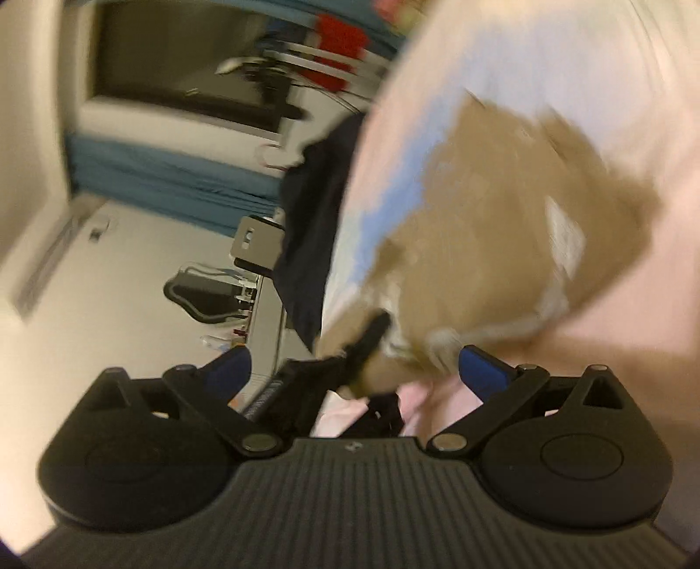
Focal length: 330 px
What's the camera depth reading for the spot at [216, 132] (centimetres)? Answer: 176 centimeters
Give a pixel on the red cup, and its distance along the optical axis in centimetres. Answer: not in frame
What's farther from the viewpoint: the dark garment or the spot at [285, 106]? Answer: the spot at [285, 106]
